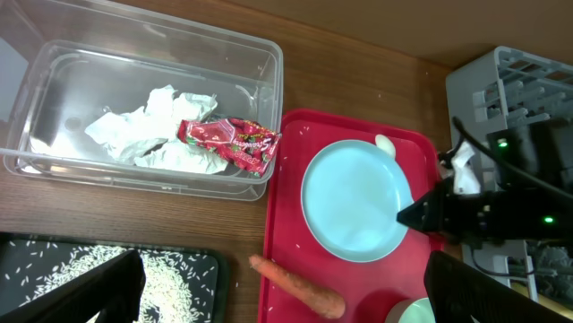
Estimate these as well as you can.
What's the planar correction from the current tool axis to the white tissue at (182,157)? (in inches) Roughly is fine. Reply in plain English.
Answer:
The alignment correction needed for the white tissue at (182,157) in gripper coordinates is 5 inches to the left and 4 inches down.
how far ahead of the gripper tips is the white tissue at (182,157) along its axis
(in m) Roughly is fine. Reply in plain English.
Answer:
The remaining forward travel before the fingers are even with the white tissue at (182,157) is 0.27 meters.
